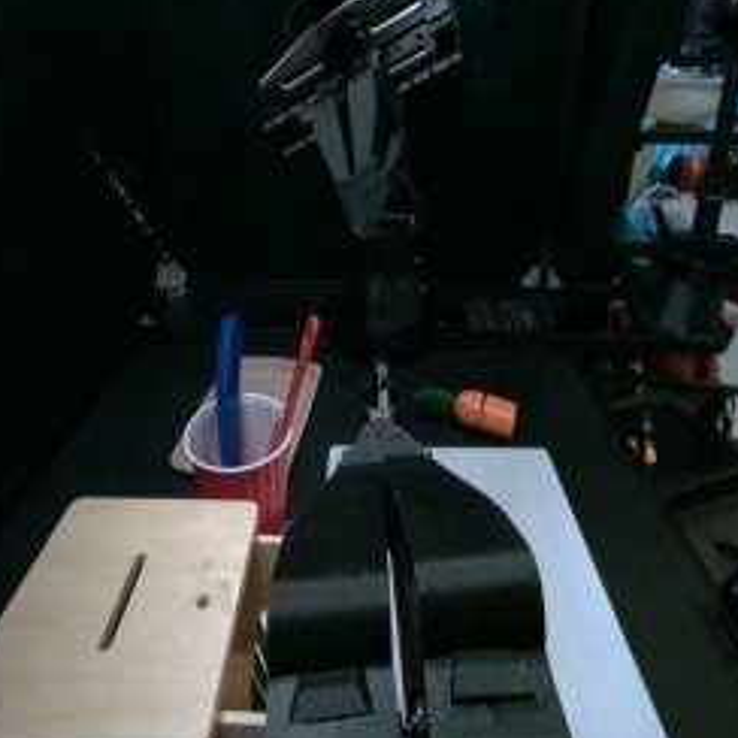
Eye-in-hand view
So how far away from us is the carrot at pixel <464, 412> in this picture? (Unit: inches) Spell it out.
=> Twenty-one inches.
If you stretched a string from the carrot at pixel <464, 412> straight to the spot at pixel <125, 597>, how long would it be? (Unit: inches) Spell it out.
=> Fifteen inches.
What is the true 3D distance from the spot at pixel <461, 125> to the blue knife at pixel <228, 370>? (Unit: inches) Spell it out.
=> Twenty-two inches.
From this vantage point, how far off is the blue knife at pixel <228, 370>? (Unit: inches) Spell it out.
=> Fifteen inches.
